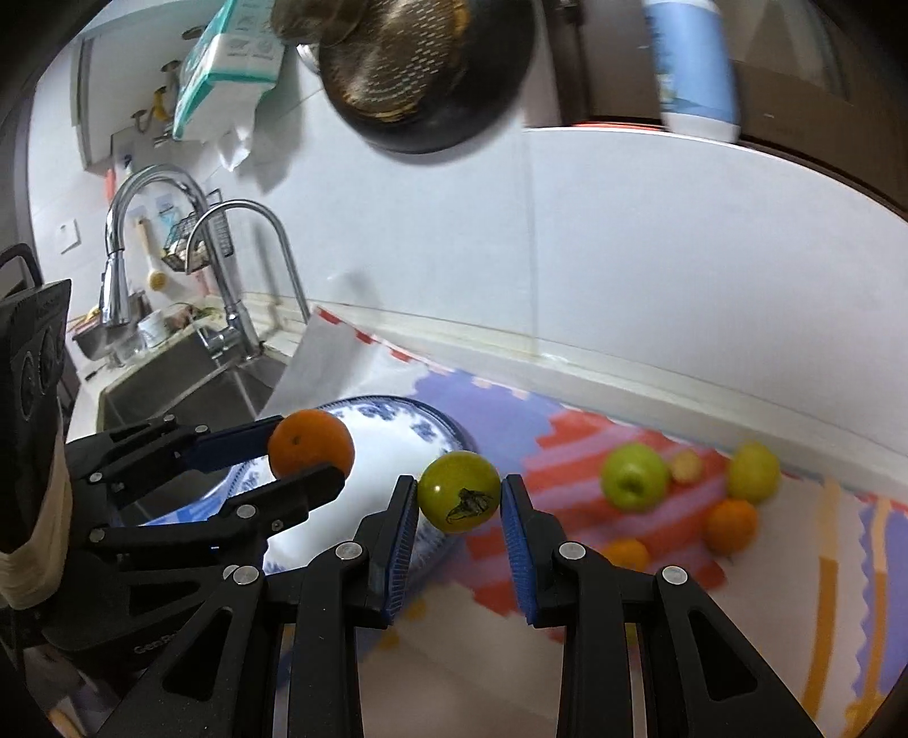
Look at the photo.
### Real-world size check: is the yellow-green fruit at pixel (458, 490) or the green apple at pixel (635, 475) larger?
the green apple

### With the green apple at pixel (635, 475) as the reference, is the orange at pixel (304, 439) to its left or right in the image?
left

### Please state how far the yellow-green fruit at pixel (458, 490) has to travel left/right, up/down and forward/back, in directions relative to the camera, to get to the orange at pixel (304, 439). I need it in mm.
left by 71 mm, up by 10 mm and forward by 38 mm

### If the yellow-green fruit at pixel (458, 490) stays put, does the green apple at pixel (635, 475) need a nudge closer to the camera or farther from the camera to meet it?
closer

